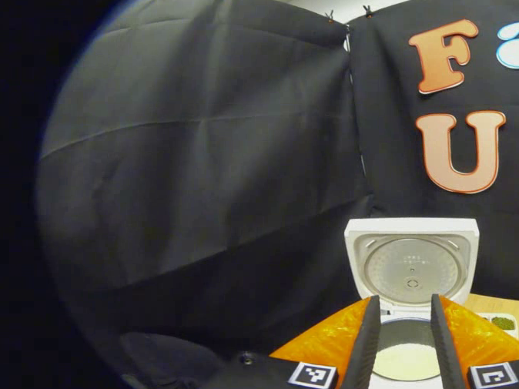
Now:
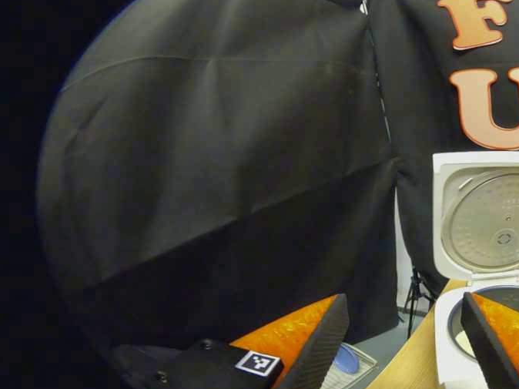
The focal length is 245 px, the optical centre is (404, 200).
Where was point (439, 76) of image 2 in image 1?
[408, 119]
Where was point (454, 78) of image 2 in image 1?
[419, 122]
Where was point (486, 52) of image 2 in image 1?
[448, 95]
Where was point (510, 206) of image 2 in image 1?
[411, 261]
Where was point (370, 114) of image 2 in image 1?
[346, 155]
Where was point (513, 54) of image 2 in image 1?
[473, 96]
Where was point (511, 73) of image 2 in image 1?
[469, 118]
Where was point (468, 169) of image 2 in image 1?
[370, 234]
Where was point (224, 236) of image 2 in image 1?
[218, 261]
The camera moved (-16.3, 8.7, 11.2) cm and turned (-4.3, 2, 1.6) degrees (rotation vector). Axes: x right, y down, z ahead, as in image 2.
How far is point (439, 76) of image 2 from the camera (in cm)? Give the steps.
Same point in image 1: (408, 119)
Lens distortion: too large to triangulate
Depth ≈ 82.7 cm
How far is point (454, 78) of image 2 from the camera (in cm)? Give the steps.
Same point in image 1: (419, 122)
Lens distortion: too large to triangulate
Depth ≈ 77.5 cm
